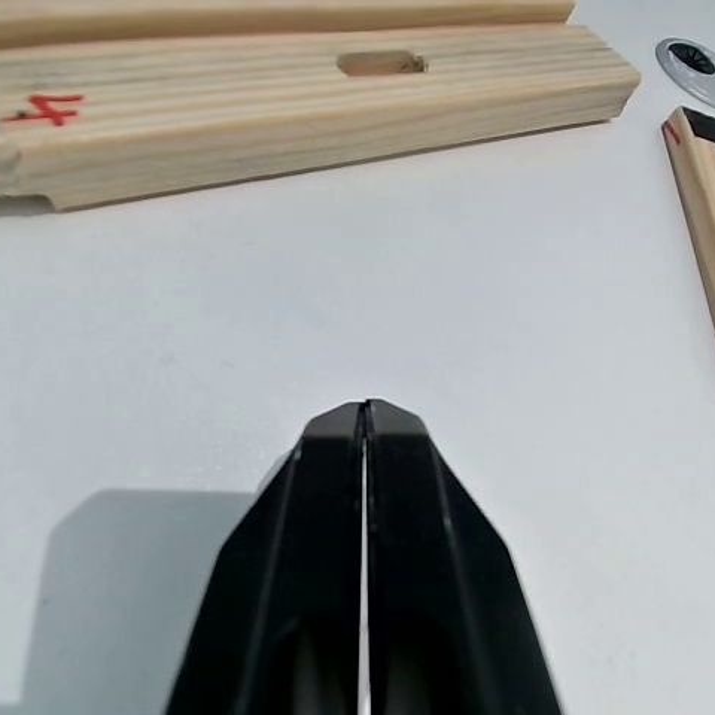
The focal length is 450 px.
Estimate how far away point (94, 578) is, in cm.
8.6
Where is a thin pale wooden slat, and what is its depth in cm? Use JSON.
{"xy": [178, 115], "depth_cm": 11.5}
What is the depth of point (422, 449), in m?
0.08
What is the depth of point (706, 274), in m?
0.16
